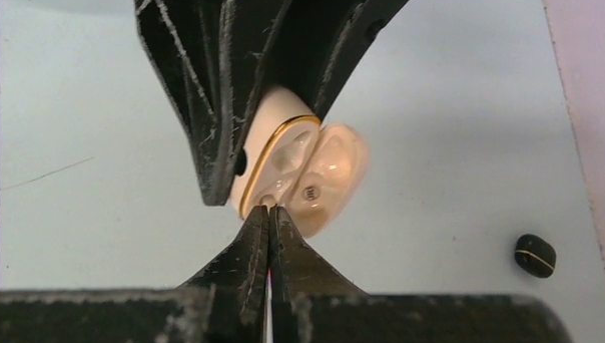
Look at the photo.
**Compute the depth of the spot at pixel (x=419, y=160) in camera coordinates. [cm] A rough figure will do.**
51

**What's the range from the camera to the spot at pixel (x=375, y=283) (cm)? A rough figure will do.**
46

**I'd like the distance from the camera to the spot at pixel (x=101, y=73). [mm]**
378

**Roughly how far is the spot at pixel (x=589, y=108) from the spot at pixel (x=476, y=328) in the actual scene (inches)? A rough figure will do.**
28

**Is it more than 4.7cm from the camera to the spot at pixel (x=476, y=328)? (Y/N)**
N

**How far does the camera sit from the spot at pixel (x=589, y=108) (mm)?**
631

